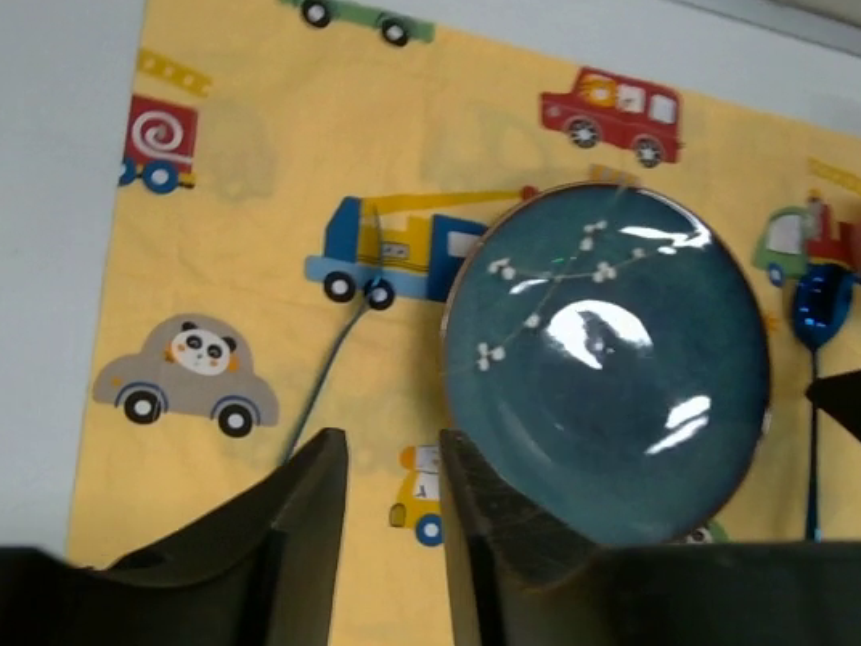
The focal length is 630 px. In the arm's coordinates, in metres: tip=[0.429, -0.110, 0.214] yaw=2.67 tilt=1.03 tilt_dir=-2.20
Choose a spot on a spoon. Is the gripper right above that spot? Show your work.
Spoon: at (821, 299)
Going straight down, the gripper lands at: (309, 446)
Offset right in the image ≈ 0.340 m
Offset up in the image ≈ 0.096 m
Image right, in the arm's axes = (cos(yaw), sin(yaw)) = (cos(2.67), sin(2.67)) = (-0.891, 0.454)
Image up, in the arm's axes = (-sin(yaw), cos(yaw)) = (-0.454, -0.891)
Move = offset right × image right + offset up × image up = 0.340 × (-0.891, 0.454) + 0.096 × (-0.454, -0.891) = (-0.347, 0.069) m
Goal = tip + move = (0.429, -0.110) + (-0.347, 0.069) = (0.082, -0.041) m
Distance to move = √((-0.347)² + 0.069²) = 0.354 m
Lined up (within 0.02 m)? 0.354 ≥ 0.02, so no
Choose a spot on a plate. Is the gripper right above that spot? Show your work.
Plate: at (608, 362)
Going straight down, the gripper lands at: (309, 446)
Offset right in the image ≈ 0.176 m
Offset up in the image ≈ 0.048 m
Image right, in the arm's axes = (cos(yaw), sin(yaw)) = (cos(2.67), sin(2.67)) = (-0.891, 0.454)
Image up, in the arm's axes = (-sin(yaw), cos(yaw)) = (-0.454, -0.891)
Move = offset right × image right + offset up × image up = 0.176 × (-0.891, 0.454) + 0.048 × (-0.454, -0.891) = (-0.179, 0.037) m
Goal = tip + move = (0.429, -0.110) + (-0.179, 0.037) = (0.250, -0.073) m
Distance to move = √((-0.179)² + 0.037²) = 0.183 m
Lined up (within 0.02 m)? 0.183 ≥ 0.02, so no
